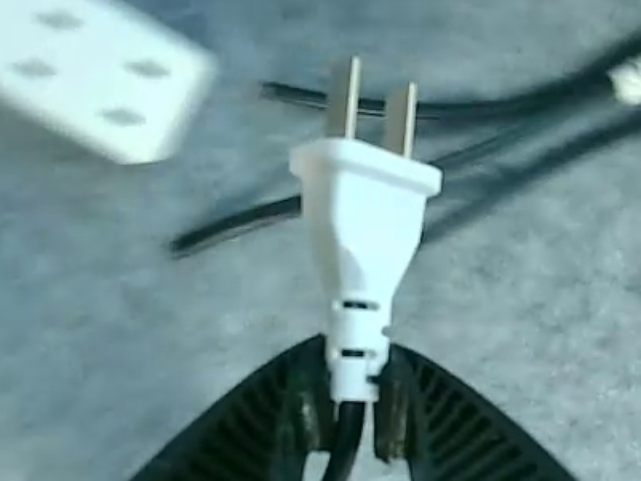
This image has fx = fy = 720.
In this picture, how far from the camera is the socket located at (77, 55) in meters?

0.175 m

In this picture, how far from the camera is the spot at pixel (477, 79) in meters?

0.193 m

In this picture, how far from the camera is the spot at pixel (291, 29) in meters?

0.190 m

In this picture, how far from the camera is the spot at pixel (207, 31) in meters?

0.190 m

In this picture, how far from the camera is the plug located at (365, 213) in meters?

0.119 m

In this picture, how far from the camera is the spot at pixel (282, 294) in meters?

0.202 m

